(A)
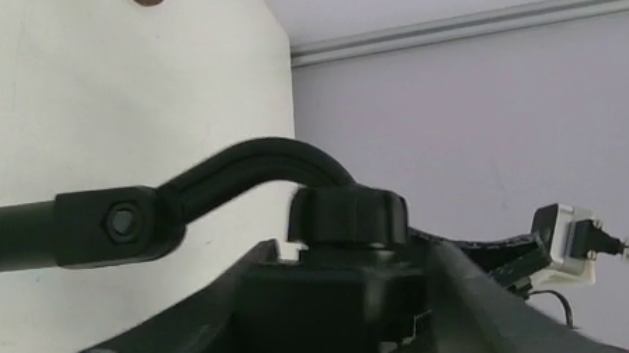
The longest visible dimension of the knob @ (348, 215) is 1 inch.
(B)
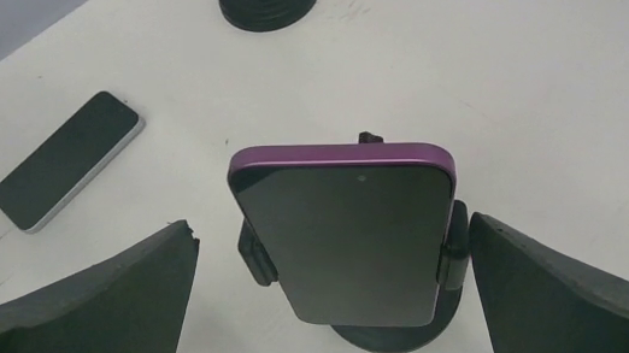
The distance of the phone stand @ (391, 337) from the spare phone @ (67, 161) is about 13 inches.
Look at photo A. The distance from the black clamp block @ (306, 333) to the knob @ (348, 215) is 1 inch.
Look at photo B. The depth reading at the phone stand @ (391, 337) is 13 inches.
